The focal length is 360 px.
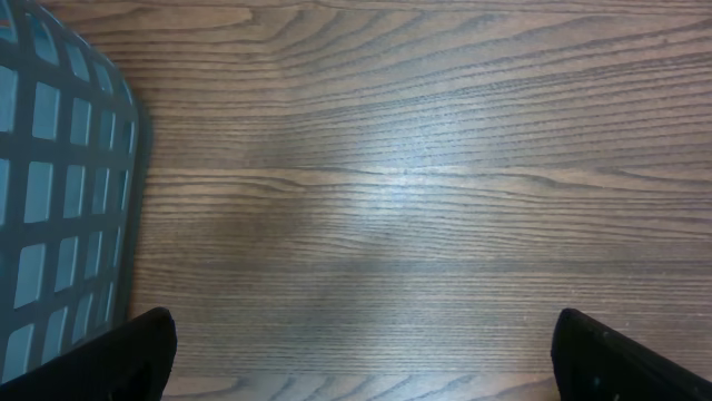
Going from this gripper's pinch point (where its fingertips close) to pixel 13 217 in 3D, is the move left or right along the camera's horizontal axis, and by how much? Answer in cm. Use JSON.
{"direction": "left", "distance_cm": 13.7}

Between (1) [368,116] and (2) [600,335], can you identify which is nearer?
(2) [600,335]

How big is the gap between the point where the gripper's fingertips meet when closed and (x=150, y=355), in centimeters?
5.0

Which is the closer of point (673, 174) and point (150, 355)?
point (150, 355)

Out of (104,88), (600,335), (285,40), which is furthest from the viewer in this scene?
(285,40)

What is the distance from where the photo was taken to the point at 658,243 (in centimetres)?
28.8

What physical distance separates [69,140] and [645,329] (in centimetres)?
41.2

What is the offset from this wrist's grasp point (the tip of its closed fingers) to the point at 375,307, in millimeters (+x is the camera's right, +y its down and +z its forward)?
(15, 50, 189)

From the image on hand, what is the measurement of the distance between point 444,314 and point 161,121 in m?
0.266

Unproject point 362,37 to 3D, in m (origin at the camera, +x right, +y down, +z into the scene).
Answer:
(0.003, -0.127, 0.278)

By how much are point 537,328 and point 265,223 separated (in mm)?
232

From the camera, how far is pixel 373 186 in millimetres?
281

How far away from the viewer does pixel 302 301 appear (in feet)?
0.926

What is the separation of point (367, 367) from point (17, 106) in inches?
10.35

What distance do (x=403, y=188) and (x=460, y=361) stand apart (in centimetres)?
14.5

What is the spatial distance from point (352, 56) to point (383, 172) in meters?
0.092

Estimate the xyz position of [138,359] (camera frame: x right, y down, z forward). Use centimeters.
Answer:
(-5.0, 3.6, 8.2)

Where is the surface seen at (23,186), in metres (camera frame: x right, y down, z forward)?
(-0.137, -0.006, 0.147)

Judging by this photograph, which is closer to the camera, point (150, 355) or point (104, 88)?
point (150, 355)

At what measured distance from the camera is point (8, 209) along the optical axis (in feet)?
0.462

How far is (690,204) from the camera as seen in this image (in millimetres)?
288

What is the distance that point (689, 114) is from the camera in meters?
0.286

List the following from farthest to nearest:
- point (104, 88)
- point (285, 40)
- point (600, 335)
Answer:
point (285, 40)
point (104, 88)
point (600, 335)

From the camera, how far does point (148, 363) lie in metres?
0.085

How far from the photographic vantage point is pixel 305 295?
282 mm

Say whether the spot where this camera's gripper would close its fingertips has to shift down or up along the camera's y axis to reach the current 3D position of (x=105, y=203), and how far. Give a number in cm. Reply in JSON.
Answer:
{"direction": "up", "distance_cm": 3.3}

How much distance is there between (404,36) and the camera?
0.279m
